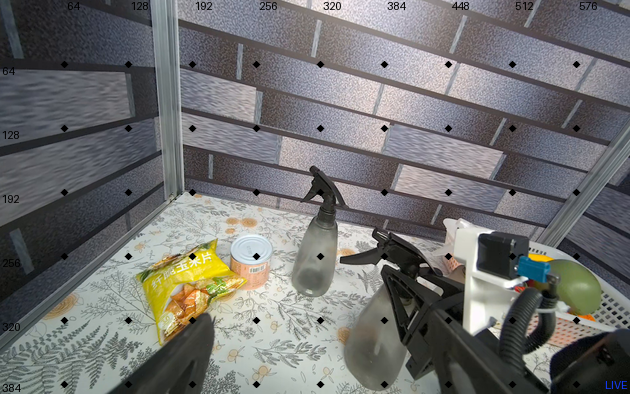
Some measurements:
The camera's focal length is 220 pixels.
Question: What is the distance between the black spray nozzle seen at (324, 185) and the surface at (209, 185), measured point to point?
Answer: 44.5 centimeters

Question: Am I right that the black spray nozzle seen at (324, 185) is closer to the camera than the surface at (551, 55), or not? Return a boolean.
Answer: true

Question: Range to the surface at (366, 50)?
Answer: 53.0 centimeters

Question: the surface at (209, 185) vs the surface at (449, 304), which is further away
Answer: the surface at (209, 185)

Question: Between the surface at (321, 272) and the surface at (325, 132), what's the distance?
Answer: 35.7 centimeters

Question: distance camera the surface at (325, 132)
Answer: 60.7 centimeters

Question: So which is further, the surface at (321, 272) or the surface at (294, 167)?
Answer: the surface at (294, 167)

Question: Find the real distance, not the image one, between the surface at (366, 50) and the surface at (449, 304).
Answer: 52.9 centimeters

